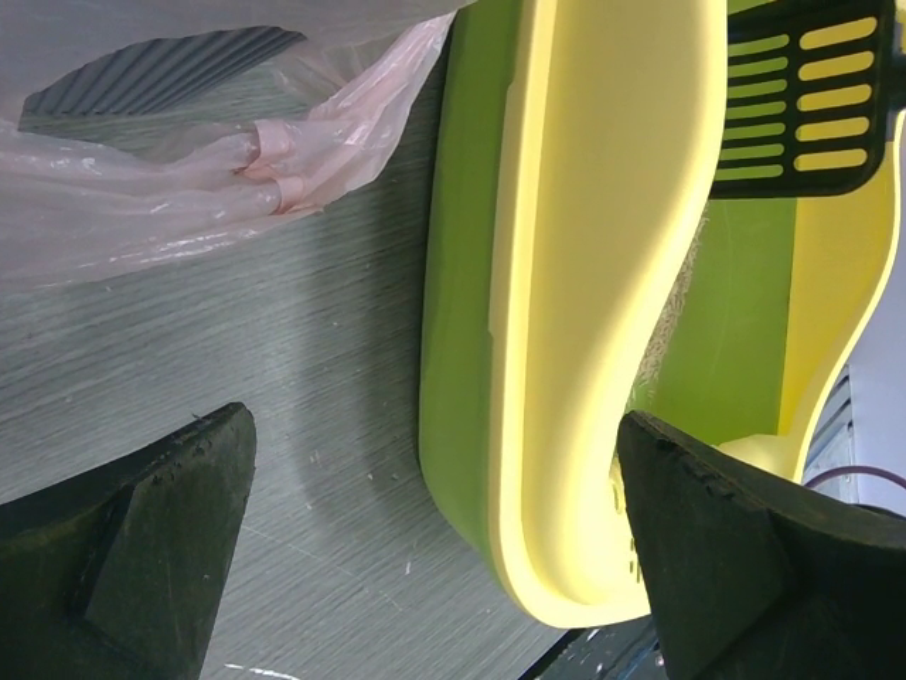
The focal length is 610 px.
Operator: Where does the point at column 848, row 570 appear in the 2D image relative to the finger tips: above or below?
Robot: In the 2D image, the point at column 848, row 570 is below the finger tips.
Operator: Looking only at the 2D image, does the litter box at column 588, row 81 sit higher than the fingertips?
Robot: Yes.
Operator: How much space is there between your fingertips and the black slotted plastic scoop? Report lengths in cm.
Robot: About 28.4 centimeters from the black slotted plastic scoop.
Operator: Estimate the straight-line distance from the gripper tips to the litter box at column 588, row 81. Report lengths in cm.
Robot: Roughly 15.3 centimeters.
